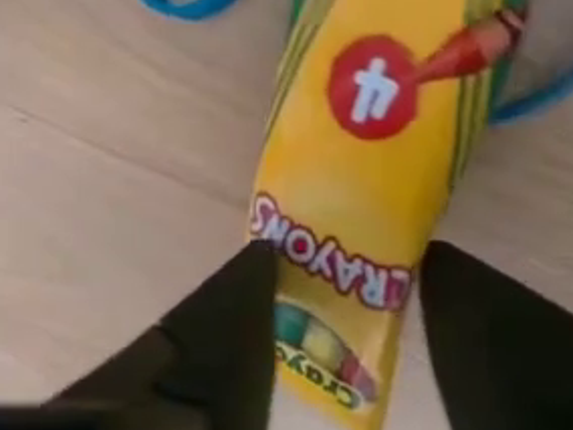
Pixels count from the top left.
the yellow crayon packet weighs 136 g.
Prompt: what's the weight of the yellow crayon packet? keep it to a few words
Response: 136 g

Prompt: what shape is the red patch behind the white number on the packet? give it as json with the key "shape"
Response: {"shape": "circle"}

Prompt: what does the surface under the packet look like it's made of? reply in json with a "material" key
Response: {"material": "wood"}

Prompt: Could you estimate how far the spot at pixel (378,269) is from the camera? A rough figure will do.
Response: 0.10 m

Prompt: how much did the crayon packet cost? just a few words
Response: can't tell from the photo

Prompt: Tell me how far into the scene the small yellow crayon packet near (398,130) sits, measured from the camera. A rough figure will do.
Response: 0.09 m

